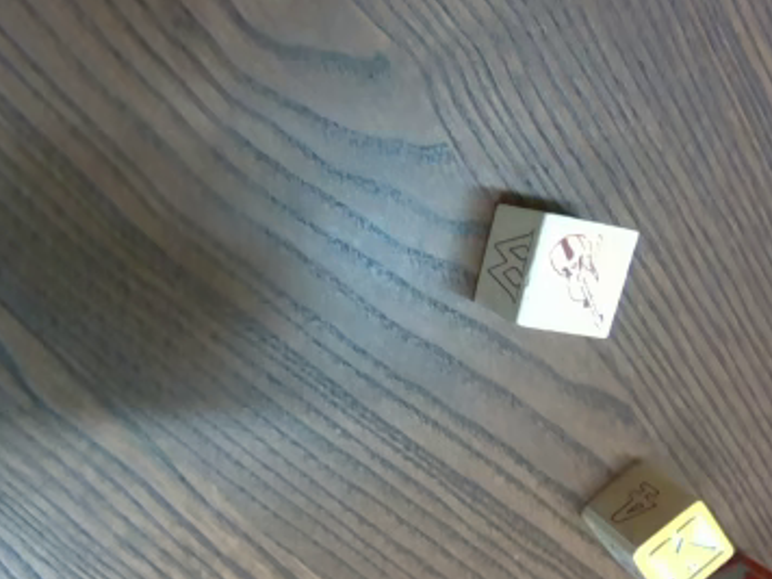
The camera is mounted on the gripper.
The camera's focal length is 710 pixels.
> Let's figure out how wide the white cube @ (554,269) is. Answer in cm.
4 cm
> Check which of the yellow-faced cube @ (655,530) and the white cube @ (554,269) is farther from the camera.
the yellow-faced cube
